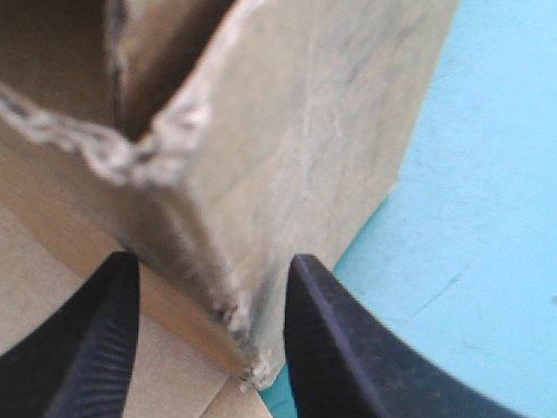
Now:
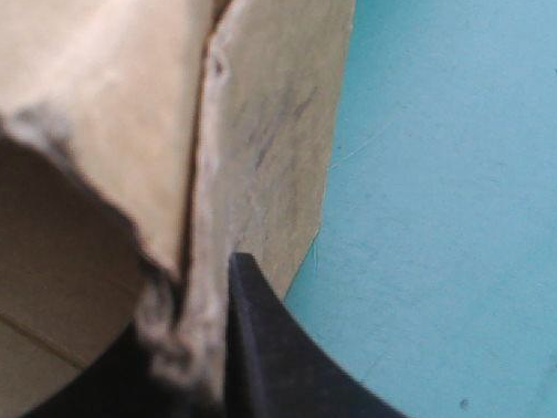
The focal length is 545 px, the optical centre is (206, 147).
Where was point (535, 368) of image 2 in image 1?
out of view
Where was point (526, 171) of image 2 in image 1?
out of view
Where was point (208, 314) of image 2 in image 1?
moved
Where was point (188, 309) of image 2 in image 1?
moved
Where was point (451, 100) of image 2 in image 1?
out of view
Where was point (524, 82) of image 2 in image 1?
out of view
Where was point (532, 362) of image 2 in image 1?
out of view
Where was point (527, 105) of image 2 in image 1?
out of view
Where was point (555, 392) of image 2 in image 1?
out of view
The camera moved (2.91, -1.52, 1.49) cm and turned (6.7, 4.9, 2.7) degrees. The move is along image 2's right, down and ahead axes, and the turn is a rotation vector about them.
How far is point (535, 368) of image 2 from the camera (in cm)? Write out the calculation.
In image 1: out of view, so can't triangulate
Estimated depth ~ 21.0 cm
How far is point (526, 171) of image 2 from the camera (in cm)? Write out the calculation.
In image 1: out of view, so can't triangulate
Estimated depth ~ 25.3 cm
